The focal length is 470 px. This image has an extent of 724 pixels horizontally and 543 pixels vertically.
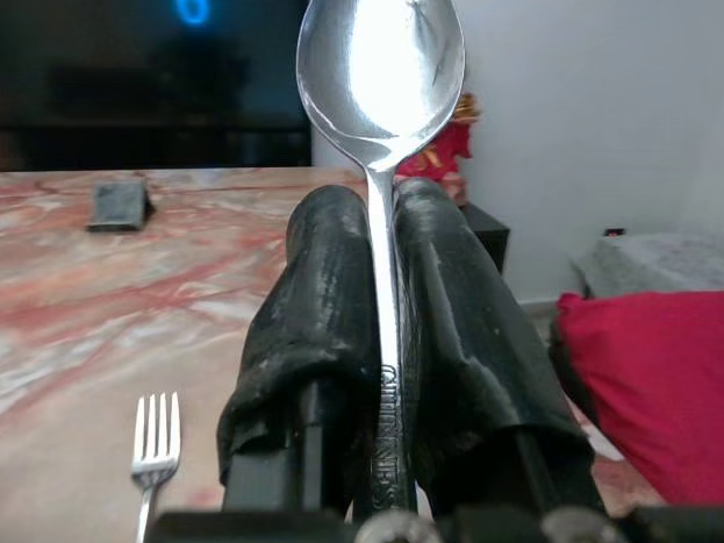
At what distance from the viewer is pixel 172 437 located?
26.6cm

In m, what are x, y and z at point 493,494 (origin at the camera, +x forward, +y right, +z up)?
(0.070, 0.020, -0.034)

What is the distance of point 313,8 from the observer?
0.112 meters

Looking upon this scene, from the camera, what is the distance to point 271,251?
0.517 meters

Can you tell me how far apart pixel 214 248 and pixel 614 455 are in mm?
420

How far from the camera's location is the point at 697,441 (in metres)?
0.518

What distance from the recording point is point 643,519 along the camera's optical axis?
0.061 meters

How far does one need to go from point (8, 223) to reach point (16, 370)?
1.110ft

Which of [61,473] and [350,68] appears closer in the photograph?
[350,68]

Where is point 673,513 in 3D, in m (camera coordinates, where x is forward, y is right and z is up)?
(0.062, 0.041, -0.032)

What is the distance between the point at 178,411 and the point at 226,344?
7.6cm

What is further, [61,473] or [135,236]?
[135,236]

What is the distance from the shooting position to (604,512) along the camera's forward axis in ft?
0.210

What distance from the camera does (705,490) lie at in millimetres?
487

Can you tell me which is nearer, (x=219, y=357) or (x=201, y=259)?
(x=219, y=357)

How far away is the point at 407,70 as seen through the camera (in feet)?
0.367

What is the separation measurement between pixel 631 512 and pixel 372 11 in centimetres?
11.2

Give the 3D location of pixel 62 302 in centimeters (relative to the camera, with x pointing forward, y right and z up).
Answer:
(40.2, -26.0, -2.7)

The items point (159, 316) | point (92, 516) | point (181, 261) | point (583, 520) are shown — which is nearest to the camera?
point (583, 520)

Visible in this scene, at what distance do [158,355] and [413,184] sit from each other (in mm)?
295

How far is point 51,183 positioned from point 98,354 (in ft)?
1.770

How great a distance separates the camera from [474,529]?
58mm

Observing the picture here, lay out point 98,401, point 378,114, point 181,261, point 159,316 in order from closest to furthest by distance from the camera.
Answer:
point 378,114, point 98,401, point 159,316, point 181,261
